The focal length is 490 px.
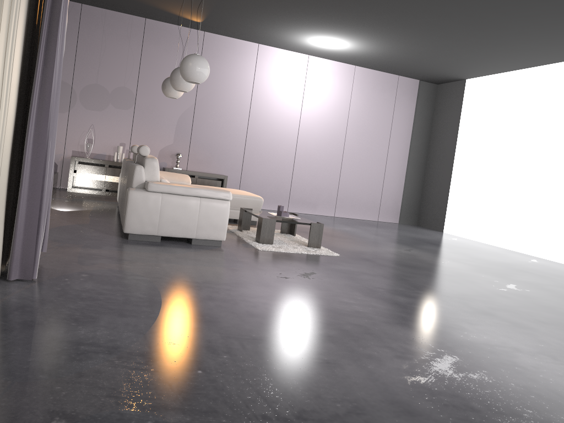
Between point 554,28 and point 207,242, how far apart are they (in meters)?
5.03

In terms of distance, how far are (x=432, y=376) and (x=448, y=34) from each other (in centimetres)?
586

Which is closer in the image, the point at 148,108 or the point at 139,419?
the point at 139,419

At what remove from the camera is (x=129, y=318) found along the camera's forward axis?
2349 millimetres

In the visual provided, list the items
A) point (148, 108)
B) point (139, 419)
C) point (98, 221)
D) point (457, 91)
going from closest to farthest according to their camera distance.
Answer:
point (139, 419), point (98, 221), point (148, 108), point (457, 91)

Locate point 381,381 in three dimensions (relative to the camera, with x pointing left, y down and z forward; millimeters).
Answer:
(-412, 802, 2010)

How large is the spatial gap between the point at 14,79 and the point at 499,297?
3.84 m

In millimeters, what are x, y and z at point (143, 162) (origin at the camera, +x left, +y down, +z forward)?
(1330, -242, 4684)

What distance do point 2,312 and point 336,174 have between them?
25.6ft

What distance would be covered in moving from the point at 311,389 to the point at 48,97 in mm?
2014

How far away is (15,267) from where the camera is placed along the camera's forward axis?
2664 millimetres

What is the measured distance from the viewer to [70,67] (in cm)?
786

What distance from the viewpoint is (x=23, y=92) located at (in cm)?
277

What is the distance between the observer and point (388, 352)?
2.36 metres

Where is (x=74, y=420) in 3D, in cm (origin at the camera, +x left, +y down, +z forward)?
(61, 68, 143)

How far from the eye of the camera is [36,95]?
8.59ft

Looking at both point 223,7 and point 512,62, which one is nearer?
point 223,7

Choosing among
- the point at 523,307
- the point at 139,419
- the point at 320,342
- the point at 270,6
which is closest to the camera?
the point at 139,419

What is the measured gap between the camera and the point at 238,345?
86.3 inches

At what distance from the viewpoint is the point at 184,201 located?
14.6 feet

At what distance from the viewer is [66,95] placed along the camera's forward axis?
7.88 metres

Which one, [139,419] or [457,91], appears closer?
[139,419]

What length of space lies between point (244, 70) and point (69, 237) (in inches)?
215
